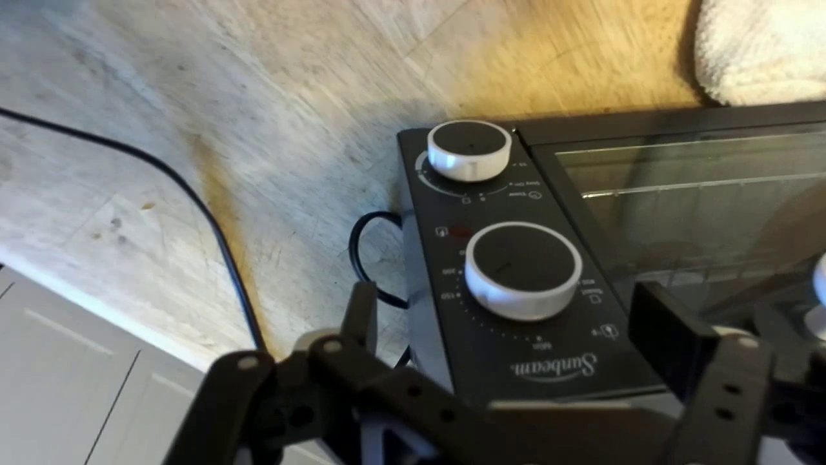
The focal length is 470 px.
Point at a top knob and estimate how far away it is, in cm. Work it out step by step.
Position in the image: (468, 144)
Opposite edges: (428, 151), (510, 151)
Apparent size = 510 - 428 = 82 px
Real size ≈ 4.1 cm
Distance = focal length · real size / apparent size = 470 · 4.1 / 82 = 23.5 cm
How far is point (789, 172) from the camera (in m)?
0.263
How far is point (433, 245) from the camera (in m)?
0.207
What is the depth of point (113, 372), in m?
1.350
